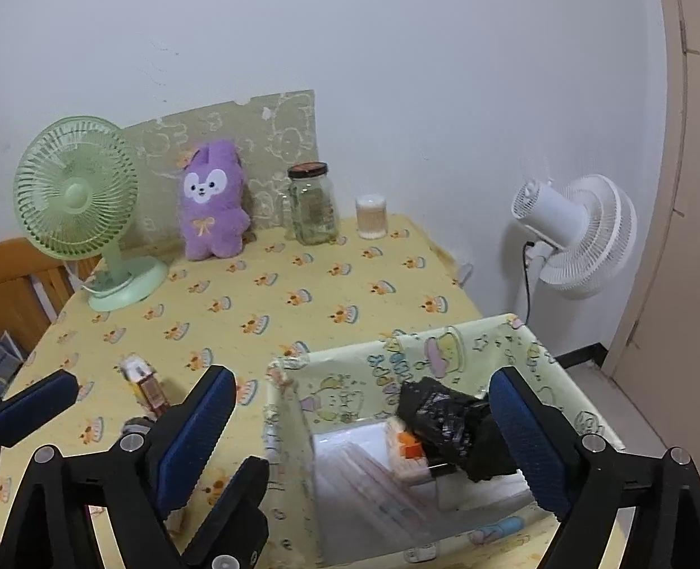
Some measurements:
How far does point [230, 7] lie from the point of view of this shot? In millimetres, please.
Somewhere near 473 millimetres.
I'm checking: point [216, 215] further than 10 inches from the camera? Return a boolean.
True
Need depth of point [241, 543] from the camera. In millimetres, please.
Maybe 75 millimetres.
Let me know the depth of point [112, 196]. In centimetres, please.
The camera is 40.8 centimetres from point [112, 196].
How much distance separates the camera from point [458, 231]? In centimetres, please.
Point [458, 231] sits about 78.4 centimetres away.
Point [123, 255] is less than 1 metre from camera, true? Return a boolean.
True
